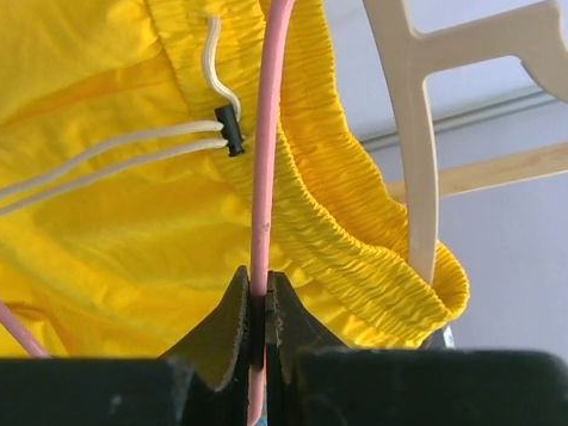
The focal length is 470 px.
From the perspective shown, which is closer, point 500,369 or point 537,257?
point 500,369

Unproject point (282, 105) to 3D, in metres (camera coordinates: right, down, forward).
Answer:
(-0.001, -0.053, 0.234)

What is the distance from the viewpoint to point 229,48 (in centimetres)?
20.7

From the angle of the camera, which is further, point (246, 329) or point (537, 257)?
point (537, 257)

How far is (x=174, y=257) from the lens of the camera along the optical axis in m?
0.303

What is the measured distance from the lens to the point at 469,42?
0.186m

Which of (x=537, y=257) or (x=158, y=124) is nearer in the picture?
(x=158, y=124)

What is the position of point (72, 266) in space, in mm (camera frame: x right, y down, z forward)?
(-159, 40, 345)

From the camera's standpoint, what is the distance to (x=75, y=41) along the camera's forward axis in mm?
210

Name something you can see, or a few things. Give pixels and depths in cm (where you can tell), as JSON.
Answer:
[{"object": "thin pink wire hanger", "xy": [269, 164]}, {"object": "black toggle", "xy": [232, 130], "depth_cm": 21.4}, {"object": "pale curved hanger", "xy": [414, 140]}, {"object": "white drawstring", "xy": [94, 148], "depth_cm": 23.0}]

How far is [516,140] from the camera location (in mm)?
817

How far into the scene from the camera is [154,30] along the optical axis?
20.3cm

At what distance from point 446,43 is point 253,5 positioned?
0.081 m

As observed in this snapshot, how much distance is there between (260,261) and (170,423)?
9.5 centimetres

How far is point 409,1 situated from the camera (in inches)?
19.67

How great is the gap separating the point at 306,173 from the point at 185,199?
70 millimetres

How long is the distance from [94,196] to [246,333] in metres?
0.236

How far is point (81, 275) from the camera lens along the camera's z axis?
1.133 ft
